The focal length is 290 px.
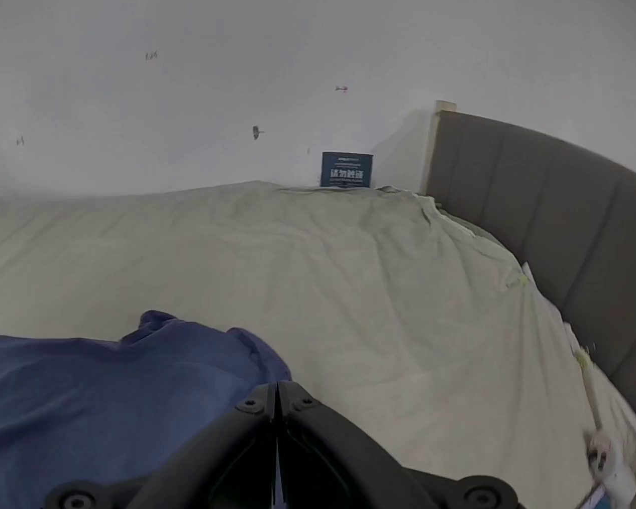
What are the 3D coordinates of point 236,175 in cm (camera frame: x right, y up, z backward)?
(-27.2, 27.2, -91.9)

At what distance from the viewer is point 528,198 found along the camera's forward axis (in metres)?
0.490

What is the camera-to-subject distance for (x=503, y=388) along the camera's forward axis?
292 millimetres

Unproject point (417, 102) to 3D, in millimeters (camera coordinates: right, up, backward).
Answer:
(363, 532, -888)

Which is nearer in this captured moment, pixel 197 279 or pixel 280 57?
pixel 197 279

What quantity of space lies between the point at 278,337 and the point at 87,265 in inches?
16.27

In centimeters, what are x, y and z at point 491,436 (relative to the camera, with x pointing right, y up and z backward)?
(20.1, -19.8, -24.2)

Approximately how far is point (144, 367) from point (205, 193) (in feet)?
2.218

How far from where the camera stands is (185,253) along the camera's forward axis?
498 mm

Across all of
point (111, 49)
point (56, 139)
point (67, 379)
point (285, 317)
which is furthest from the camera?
point (56, 139)

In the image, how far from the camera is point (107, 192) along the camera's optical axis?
843 millimetres

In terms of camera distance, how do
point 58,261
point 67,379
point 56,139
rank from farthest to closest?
1. point 56,139
2. point 58,261
3. point 67,379

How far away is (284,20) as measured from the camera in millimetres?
691

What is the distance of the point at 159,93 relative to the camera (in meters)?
0.727

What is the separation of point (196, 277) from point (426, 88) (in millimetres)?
959

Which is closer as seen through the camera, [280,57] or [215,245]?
[215,245]

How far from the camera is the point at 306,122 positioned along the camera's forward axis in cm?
87.3

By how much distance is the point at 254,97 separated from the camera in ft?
2.636

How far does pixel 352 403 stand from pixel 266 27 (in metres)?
0.971

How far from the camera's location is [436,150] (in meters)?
0.854

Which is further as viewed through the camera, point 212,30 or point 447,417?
point 212,30

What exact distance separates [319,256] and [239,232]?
18.6 cm
